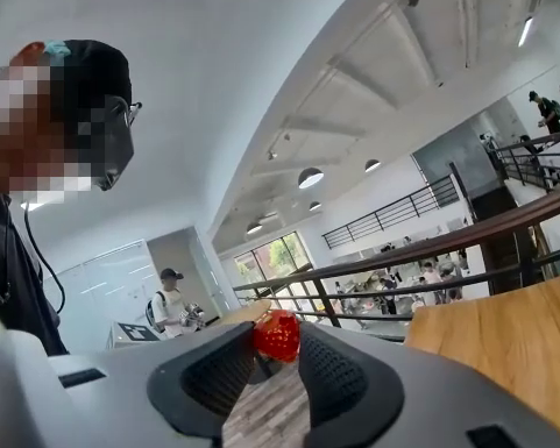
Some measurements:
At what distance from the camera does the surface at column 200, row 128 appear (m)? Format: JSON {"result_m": 1.76}
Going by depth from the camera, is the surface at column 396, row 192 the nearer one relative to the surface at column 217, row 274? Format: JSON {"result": false}
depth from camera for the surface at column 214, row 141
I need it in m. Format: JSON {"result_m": 1.58}
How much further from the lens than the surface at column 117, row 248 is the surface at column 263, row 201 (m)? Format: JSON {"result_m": 3.39}
